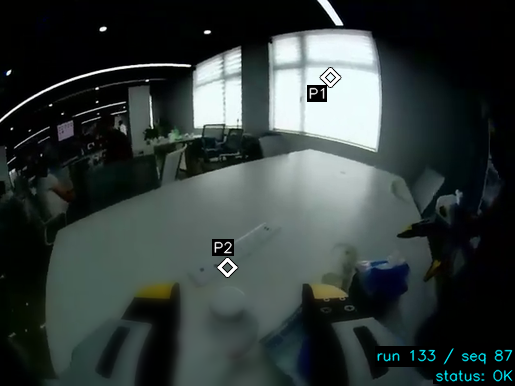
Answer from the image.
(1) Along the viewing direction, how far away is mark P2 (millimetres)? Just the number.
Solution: 361
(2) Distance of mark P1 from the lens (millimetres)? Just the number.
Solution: 1655
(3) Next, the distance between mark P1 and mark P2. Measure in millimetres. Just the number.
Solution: 2292
